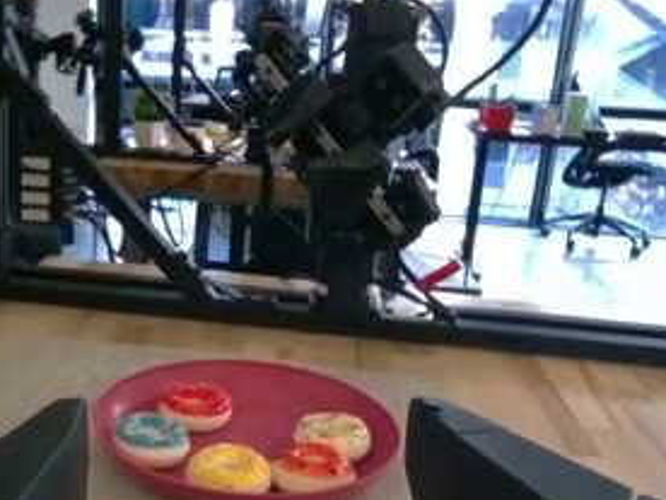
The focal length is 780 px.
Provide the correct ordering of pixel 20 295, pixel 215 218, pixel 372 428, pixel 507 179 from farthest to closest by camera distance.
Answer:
1. pixel 507 179
2. pixel 215 218
3. pixel 20 295
4. pixel 372 428

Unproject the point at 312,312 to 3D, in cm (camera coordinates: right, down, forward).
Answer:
(-2.2, 6.1, 76.3)

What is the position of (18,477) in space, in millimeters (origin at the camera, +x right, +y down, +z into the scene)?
(-31, 23, 73)

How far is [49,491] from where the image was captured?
0.08 meters

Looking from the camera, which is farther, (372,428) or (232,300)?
(232,300)

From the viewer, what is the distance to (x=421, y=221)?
2.080 ft

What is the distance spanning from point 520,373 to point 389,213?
198 millimetres

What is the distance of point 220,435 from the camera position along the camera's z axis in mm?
521

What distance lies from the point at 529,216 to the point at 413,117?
14.236 feet

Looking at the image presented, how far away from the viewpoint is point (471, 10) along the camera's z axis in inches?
172.26

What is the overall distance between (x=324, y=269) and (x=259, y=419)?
0.790ft

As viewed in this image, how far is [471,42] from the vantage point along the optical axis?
441.7 centimetres

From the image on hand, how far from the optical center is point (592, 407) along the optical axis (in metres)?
0.66

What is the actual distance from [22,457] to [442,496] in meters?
0.05

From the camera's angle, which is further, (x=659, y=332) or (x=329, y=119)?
(x=659, y=332)

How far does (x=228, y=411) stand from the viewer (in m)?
0.54

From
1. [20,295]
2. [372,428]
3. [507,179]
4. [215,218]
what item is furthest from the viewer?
[507,179]

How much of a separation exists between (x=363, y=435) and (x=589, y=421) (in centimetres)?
21.3

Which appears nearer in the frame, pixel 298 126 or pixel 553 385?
pixel 298 126

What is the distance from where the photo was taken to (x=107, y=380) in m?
0.60

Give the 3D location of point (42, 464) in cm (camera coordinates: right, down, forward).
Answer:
(-3.0, 2.2, 7.6)

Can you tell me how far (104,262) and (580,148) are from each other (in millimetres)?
4022

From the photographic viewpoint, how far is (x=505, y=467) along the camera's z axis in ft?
0.28
